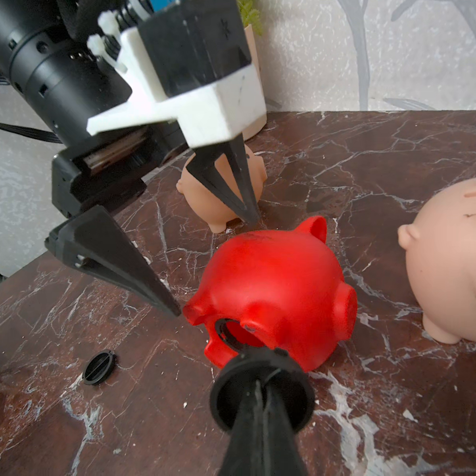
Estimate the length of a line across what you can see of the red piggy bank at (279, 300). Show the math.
Actual span ≈ 10.2 cm
Edges: (207, 330), (342, 274)
Span in the image = √((342 − 207)² + (330 − 274)²) = 146 px
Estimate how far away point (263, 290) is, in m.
0.165
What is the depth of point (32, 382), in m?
0.314
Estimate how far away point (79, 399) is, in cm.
27.6
